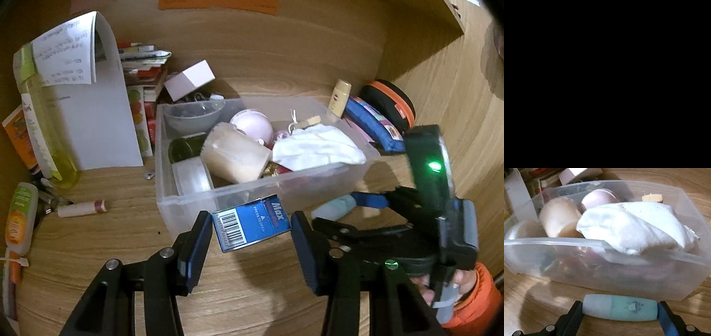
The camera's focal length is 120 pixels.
What is the Euclidean distance between the point at column 620, row 180 and the point at column 595, row 271 in mm? A rough figure will do. Leave out the unit.
258
Which is at a greater distance from the camera, the mint-green tube at column 621, row 310 or the point at column 620, row 180?
point at column 620, row 180
Compared with the point at column 619, row 182, is the point at column 588, row 266 farther from the camera?
No
